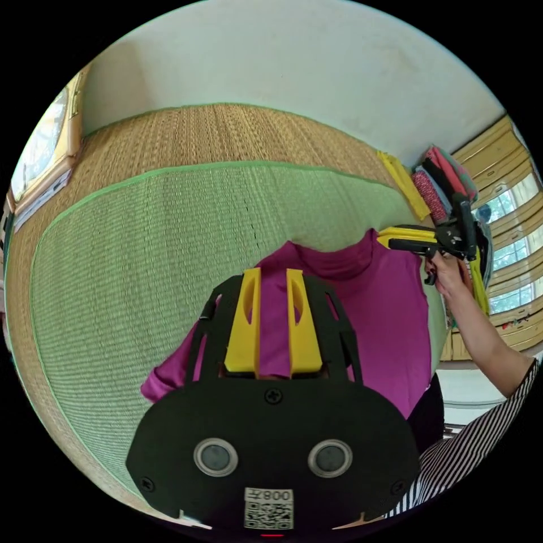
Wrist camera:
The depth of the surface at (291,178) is 25 centimeters.
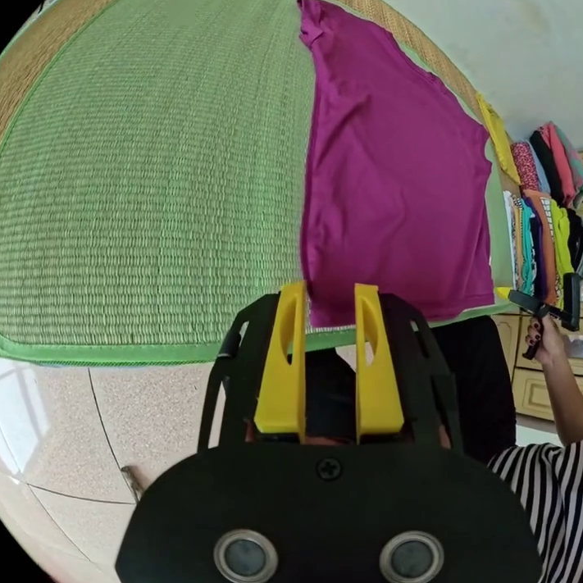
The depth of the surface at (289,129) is 21 centimeters.
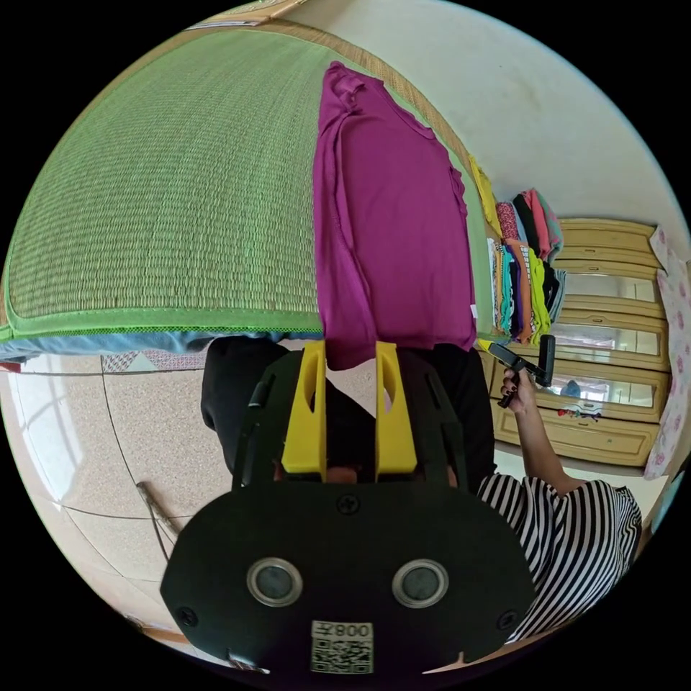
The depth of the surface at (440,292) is 34 centimeters.
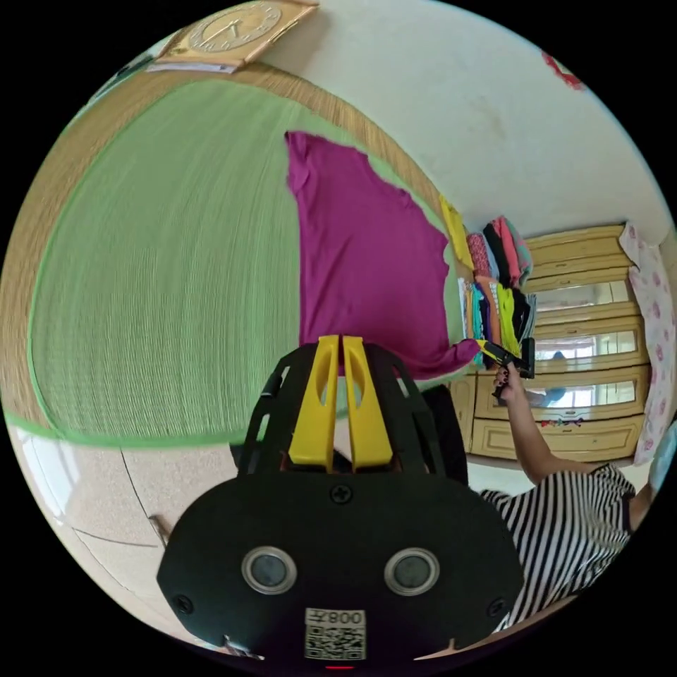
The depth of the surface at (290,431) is 7 centimeters.
